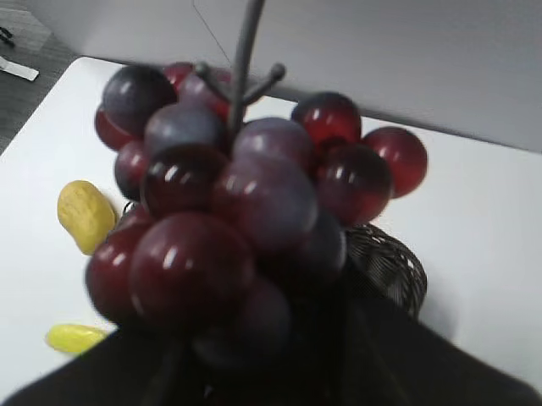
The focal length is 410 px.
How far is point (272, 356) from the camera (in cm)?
7.8
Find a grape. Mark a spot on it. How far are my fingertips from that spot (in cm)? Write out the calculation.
Where the fingertips would meet: pixel (268, 274), depth ≈ 12.1 cm
Grape: pixel (395, 144), depth ≈ 10.4 cm
Ahead = object depth − fingertip depth = 10.4 − 12.1 = -1.7 cm
Right of the fingertips ≈ 3.2 cm
Down from the fingertips ≈ -3.6 cm
Distance = √(ahead² + right² + down²) = √((-1.7)² + 3.2² + (-3.6)²) = 5.1 cm
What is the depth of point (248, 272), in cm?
7.4
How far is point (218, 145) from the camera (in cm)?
9.6
